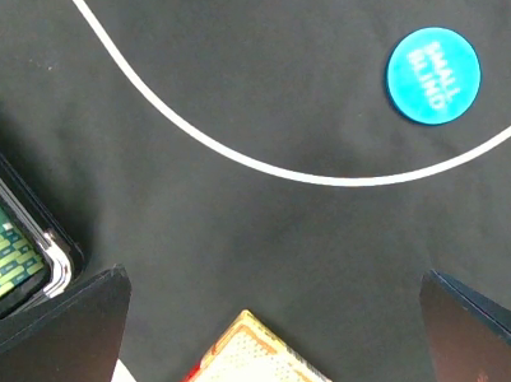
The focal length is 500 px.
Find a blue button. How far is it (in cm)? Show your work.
Pixel: (435, 71)
Endpoints: (433, 28), (433, 124)
Apparent size = 124 - 28 = 96 px
Physical size ≈ 5.0 cm
Distance from the camera = focal length · physical size / apparent size = 500 · 5.0 / 96 = 26.0 cm
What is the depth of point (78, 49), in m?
0.26
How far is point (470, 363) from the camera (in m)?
0.11
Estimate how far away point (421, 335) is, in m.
0.29
